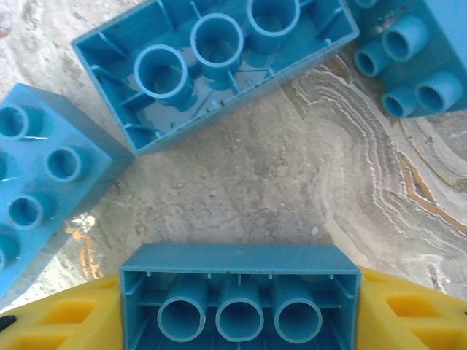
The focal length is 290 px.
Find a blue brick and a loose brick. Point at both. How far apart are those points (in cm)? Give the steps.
Blue brick: pixel (239, 288), depth: about 7.6 cm
Loose brick: pixel (211, 65), depth: about 7.2 cm
Offset in the image plane: about 5.8 cm
Depth offset = 7.6 - 7.2 = 0.4 cm
Distance = sqrt(offset in the image plane^2 + depth offset^2) = sqrt(5.8^2 + 0.4^2) = 5.8 cm
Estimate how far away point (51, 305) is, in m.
0.070
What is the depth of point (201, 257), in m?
0.083
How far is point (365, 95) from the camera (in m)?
0.095
